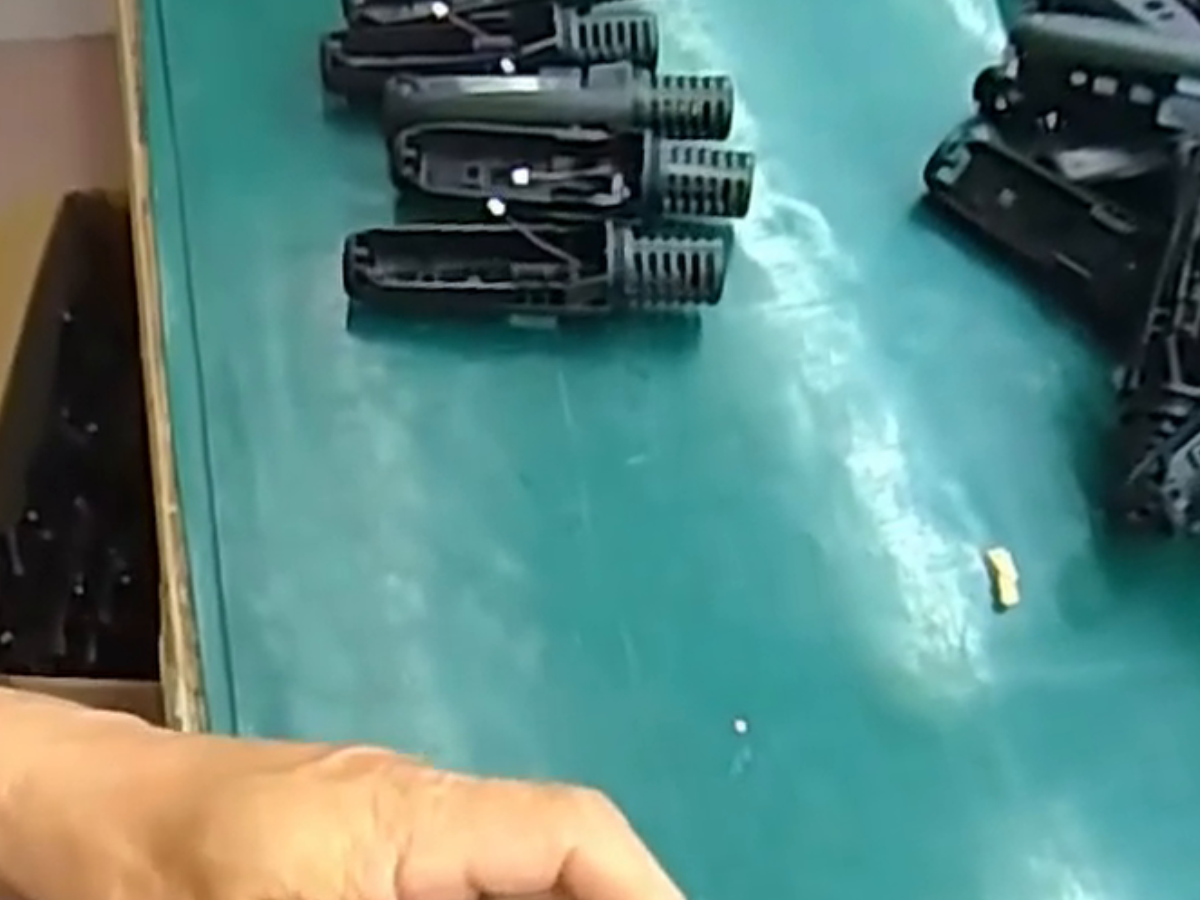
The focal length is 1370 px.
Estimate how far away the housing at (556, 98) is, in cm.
49.3
